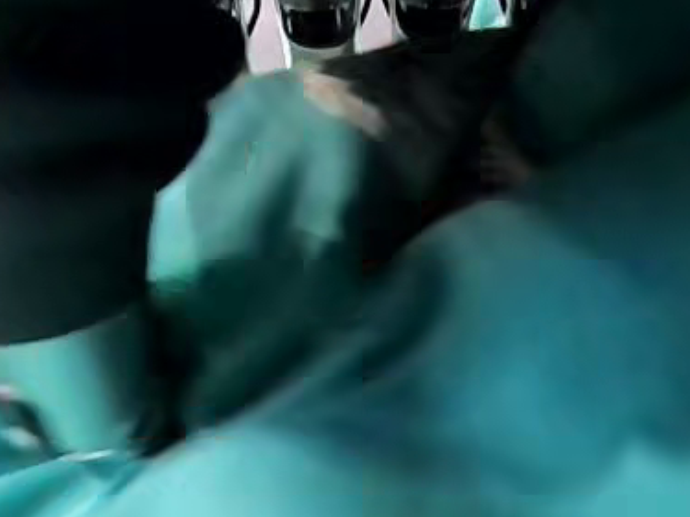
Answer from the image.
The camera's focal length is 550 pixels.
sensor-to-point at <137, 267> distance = 7.7 centimetres
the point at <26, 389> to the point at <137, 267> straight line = 2.5 centimetres
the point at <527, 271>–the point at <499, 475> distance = 3.2 centimetres
